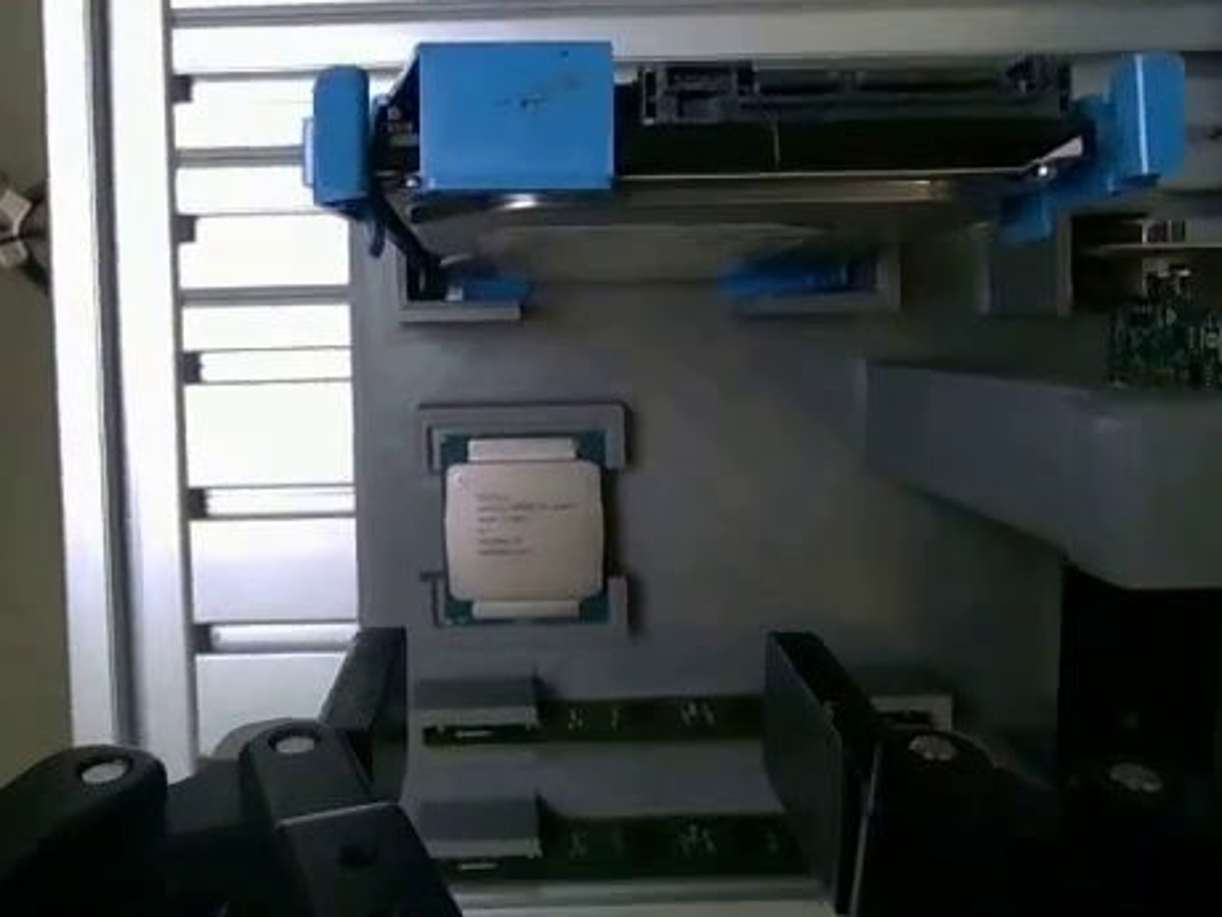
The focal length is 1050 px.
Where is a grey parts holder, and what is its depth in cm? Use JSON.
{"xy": [1156, 487], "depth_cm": 15.4}
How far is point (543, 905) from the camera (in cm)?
28.2
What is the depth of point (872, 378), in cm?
28.4
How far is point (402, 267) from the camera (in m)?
0.251
